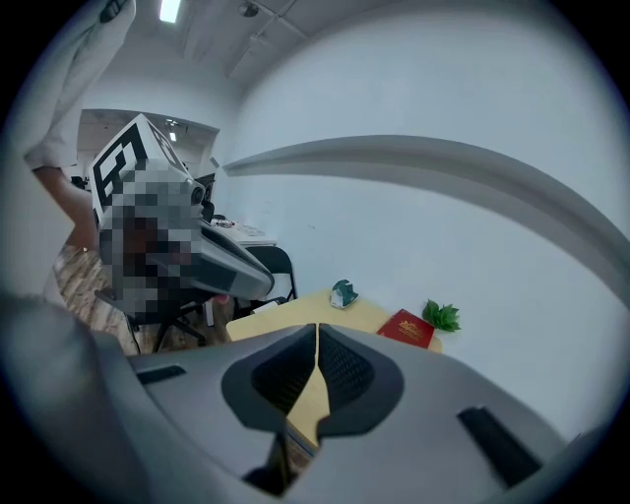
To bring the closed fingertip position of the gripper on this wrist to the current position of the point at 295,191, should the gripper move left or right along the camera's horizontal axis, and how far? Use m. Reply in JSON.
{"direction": "left", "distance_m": 0.162}

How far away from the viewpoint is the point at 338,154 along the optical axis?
32.92 inches

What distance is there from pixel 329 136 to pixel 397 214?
1.766ft

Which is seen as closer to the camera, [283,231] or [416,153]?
[416,153]

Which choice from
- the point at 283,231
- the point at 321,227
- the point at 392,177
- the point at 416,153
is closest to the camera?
the point at 416,153

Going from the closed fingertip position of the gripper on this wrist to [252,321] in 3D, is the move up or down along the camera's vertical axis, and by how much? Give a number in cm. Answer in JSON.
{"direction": "down", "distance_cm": 18.5}

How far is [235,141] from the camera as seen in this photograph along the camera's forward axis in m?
1.698

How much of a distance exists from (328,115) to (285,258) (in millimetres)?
991

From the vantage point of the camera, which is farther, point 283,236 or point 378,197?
point 283,236

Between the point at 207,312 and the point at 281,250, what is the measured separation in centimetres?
91.3

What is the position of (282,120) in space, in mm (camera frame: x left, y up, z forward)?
(285, 1057, 954)

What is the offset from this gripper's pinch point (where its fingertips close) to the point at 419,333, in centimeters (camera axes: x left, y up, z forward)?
(-40.8, -26.7, 36.4)

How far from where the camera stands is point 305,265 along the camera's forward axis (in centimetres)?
107.2

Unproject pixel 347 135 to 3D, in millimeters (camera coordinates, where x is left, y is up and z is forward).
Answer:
(-148, 561, 603)

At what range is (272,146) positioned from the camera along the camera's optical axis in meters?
1.048

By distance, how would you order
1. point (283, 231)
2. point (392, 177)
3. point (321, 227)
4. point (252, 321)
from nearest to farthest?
point (252, 321) < point (392, 177) < point (321, 227) < point (283, 231)

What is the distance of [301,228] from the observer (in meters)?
1.082

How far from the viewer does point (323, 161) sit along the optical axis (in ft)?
3.008

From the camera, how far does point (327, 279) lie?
0.946 metres

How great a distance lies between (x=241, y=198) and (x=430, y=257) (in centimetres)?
217.0

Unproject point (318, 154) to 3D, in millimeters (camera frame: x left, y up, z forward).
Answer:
(-8, 686, 936)

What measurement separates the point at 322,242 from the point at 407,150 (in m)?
0.692

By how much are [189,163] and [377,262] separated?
538.8cm

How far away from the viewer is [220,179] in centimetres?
244.6

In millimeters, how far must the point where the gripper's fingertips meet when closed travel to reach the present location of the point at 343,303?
541

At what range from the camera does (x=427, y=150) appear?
1.523ft

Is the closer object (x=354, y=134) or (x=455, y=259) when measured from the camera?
(x=455, y=259)
